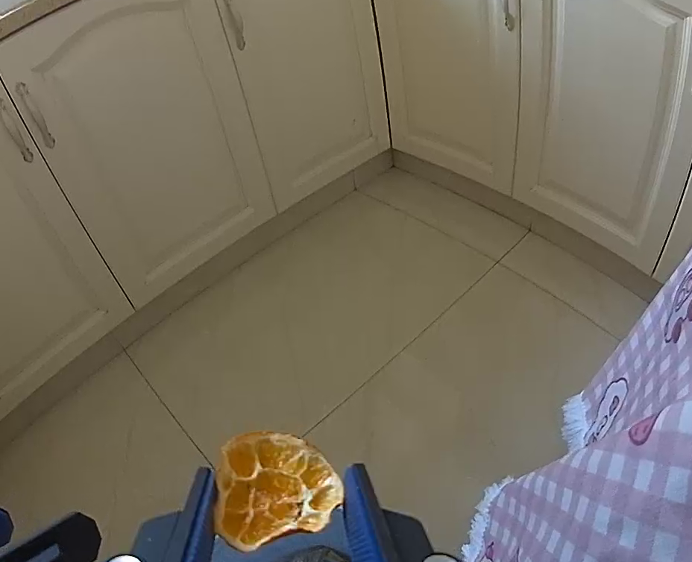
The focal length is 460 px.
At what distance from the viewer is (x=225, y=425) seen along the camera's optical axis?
83.7cm

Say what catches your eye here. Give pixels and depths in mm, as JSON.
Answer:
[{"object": "orange peel", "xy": [274, 501], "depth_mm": 115}]

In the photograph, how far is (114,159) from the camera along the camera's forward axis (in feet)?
2.578

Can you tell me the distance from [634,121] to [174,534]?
3.261ft

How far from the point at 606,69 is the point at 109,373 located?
1265mm

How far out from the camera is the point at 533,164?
1024 millimetres

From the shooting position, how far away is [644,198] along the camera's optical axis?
32.63 inches

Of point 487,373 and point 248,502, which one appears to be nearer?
point 248,502

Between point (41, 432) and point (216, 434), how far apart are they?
1.499ft

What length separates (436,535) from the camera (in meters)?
0.654

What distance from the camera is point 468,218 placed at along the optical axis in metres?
1.203

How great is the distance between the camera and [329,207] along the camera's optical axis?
1293 mm

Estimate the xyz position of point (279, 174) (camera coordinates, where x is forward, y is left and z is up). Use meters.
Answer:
(1.112, 0.157, 0.267)

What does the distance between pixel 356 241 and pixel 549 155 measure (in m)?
0.532

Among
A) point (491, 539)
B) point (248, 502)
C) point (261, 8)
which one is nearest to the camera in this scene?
point (248, 502)

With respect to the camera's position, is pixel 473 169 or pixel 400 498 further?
pixel 473 169

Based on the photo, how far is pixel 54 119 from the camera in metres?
0.658

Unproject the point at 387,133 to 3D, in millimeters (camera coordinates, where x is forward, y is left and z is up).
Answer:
(1320, -131, 441)
